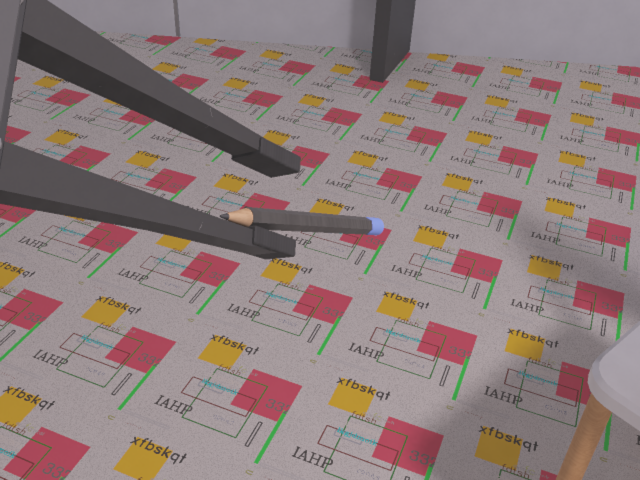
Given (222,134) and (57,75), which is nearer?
(57,75)

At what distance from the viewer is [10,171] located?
0.152m

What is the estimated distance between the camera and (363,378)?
1.377 meters

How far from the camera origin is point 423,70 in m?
2.554

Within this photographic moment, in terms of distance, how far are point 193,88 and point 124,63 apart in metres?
2.257

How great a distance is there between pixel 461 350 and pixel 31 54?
1357 millimetres

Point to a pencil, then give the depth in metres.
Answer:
(304, 221), 0.244 metres

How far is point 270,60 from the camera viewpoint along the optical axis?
8.426 ft

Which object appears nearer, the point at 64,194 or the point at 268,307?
the point at 64,194

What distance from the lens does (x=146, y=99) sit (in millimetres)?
190

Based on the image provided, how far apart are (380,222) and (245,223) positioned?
0.081 meters

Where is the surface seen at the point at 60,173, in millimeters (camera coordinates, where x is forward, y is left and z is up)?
(162, 59, 15)

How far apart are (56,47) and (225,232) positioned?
0.069 metres

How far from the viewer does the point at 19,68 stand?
242.7 cm

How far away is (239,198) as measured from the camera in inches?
72.97

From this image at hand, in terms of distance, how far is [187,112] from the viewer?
0.199 meters

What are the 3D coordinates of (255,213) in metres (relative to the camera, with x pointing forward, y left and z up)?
(0.223, 0.020, 0.008)

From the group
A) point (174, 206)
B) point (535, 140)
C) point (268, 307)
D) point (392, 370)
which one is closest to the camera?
point (174, 206)
